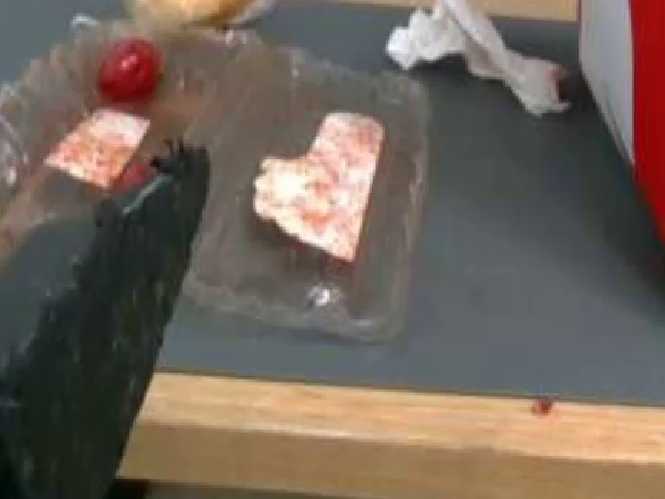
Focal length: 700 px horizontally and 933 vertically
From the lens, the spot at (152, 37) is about 0.470 meters away.
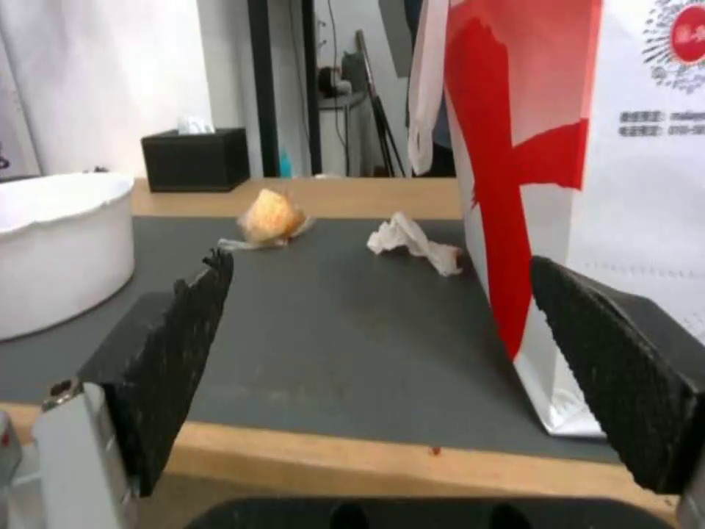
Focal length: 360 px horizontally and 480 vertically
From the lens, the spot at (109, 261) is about 0.417 meters away.
